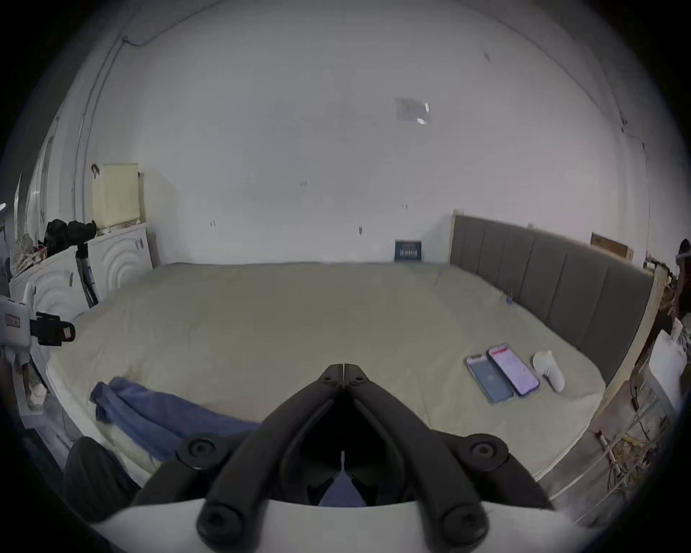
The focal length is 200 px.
straight-line distance point (x=480, y=294) to point (x=339, y=168) (inches): 38.8
point (x=480, y=294) camera distance (inches): 27.6
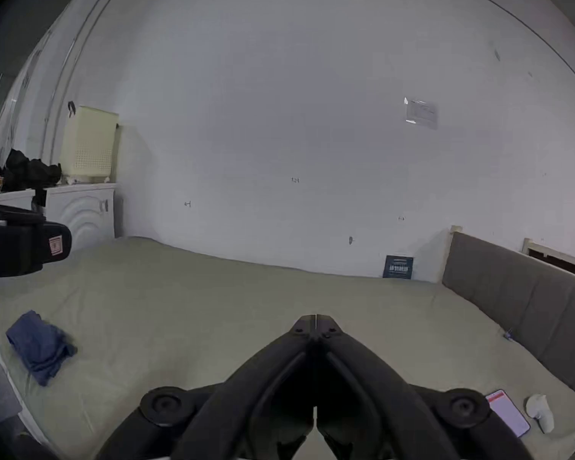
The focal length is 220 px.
straight-line distance point (x=379, y=220) to point (x=277, y=79) (inches): 39.0
point (x=384, y=46) camera distance (inches): 35.3
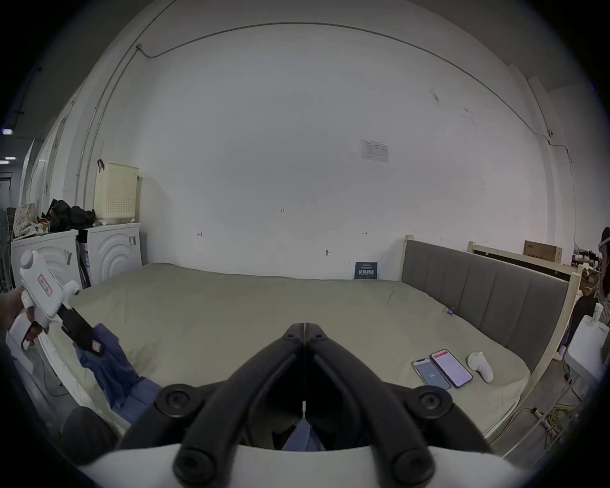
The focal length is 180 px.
straight-line distance point (x=182, y=176) to point (x=430, y=356) (inches): 72.7
point (x=182, y=176) camera distance (inches): 47.7
